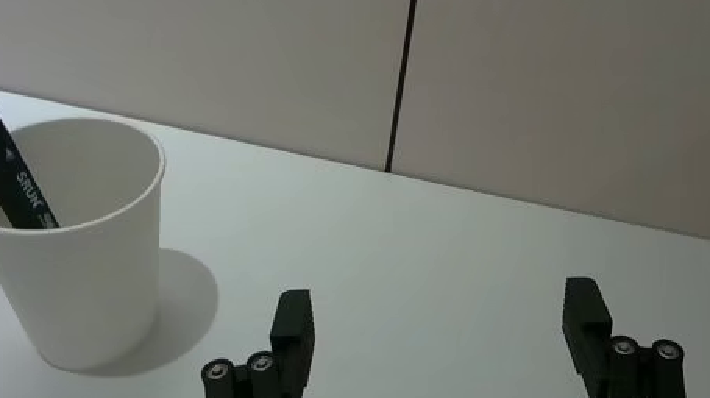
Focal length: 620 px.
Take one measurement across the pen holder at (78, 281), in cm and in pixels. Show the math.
Actual size ≈ 12.7 cm
Opposite edges: (26, 126), (147, 331)
Size in the image = √((147 - 26)² + (331 - 126)²) = 238 px
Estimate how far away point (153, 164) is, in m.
0.317
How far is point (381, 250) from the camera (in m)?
0.435
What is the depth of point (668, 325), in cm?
42.3
